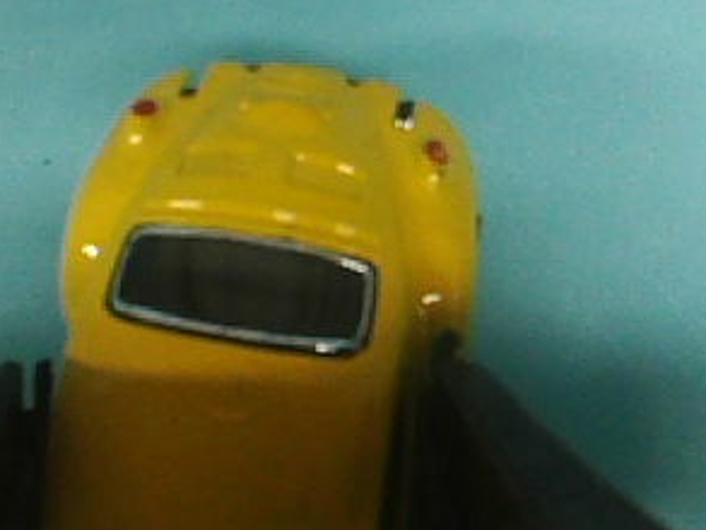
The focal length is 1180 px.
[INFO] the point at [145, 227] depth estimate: 12 cm
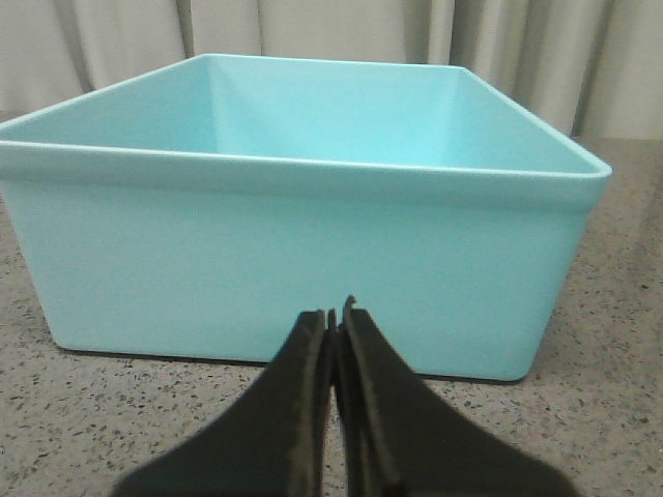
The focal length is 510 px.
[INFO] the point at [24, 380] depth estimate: 22 cm
